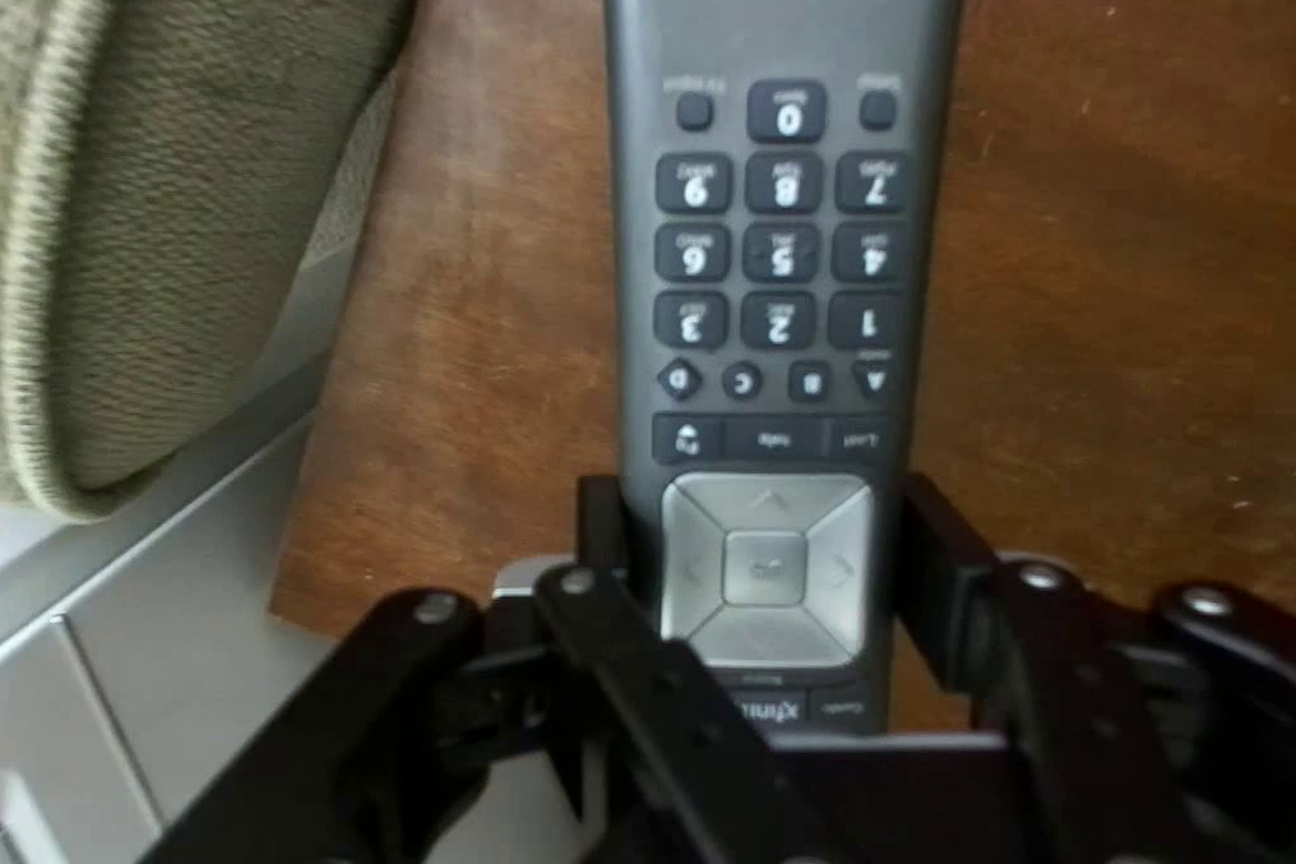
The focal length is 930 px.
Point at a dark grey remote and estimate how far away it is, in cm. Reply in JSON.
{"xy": [781, 42], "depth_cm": 13.1}
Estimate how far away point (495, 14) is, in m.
0.263
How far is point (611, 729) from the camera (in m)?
0.094
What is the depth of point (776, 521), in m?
0.152
